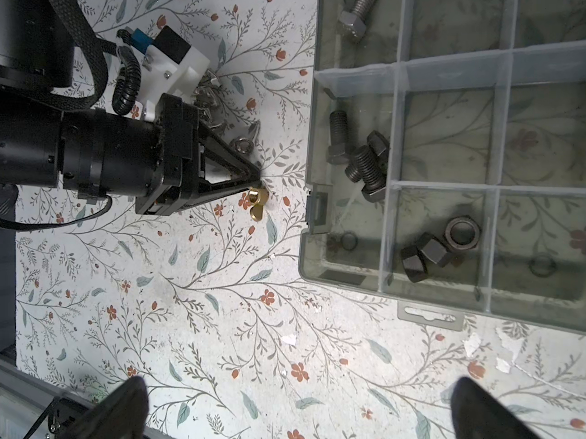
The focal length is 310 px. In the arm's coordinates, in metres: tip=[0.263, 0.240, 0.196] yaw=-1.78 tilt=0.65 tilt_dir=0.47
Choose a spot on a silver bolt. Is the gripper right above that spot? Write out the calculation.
Silver bolt: pixel (359, 4)
Going straight down, the gripper lands at: (379, 299)
Offset right in the picture ≈ -0.019 m
Offset up in the picture ≈ 0.218 m
Picture right, in the arm's axes = (cos(yaw), sin(yaw)) = (cos(-1.78), sin(-1.78)) = (-0.208, -0.978)
Picture up, in the arm's axes = (-sin(yaw), cos(yaw)) = (0.978, -0.208)
Move = offset right * picture right + offset up * picture up = -0.019 * (-0.208, -0.978) + 0.218 * (0.978, -0.208) = (0.217, -0.027) m
New position = tip + move = (0.263, 0.240) + (0.217, -0.027) = (0.480, 0.213) m
Distance to move = sqrt(0.217^2 + (-0.027)^2) = 0.219 m
Lined up (within 0.02 m)? 0.219 >= 0.02, so no
